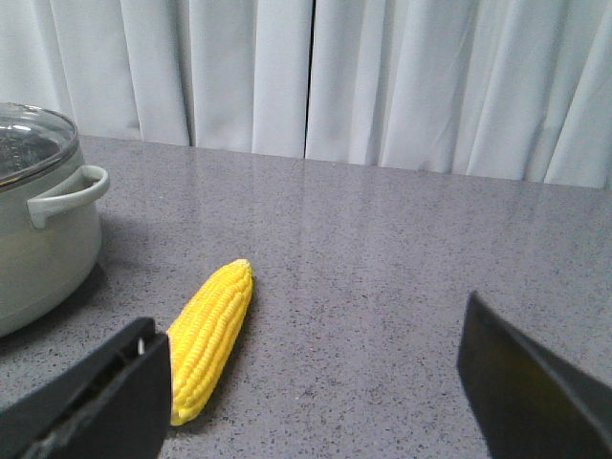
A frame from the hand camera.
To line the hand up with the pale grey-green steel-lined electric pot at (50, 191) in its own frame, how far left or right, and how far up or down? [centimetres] left: 19.8, down: 3.7
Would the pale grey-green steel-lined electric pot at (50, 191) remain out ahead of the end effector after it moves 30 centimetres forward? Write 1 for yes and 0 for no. 0
